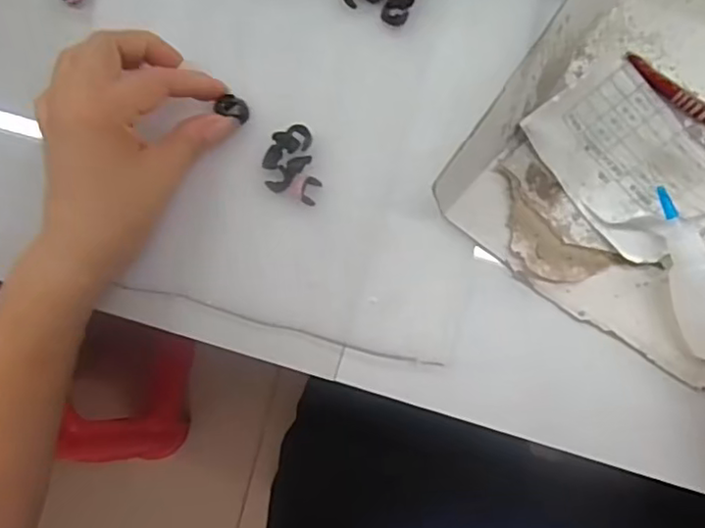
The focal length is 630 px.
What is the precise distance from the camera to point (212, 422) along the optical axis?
3.819 ft

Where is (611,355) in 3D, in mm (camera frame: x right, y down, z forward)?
(138, 49, 332)

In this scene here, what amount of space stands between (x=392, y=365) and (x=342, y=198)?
0.319 ft

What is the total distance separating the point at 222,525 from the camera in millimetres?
1173

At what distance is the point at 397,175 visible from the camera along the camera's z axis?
35.8 centimetres

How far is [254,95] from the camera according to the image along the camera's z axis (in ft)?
1.210

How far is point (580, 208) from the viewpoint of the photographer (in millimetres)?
340

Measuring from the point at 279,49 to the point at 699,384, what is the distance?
0.296m

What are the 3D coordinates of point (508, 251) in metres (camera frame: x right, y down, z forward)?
(0.085, -0.006, 0.343)

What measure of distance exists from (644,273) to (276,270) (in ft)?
0.656

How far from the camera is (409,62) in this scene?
0.366m

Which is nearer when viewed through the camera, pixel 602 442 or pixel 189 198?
pixel 602 442

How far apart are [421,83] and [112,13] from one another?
0.189m

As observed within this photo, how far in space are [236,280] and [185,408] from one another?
842mm

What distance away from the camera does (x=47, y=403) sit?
332mm

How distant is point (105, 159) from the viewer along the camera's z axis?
0.319 m

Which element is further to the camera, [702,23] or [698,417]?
[702,23]

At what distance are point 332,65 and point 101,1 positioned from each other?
14.8cm

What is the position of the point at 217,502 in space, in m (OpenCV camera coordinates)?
(-0.253, 0.449, 1.179)

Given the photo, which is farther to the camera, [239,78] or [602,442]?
[239,78]

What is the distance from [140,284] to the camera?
0.355m
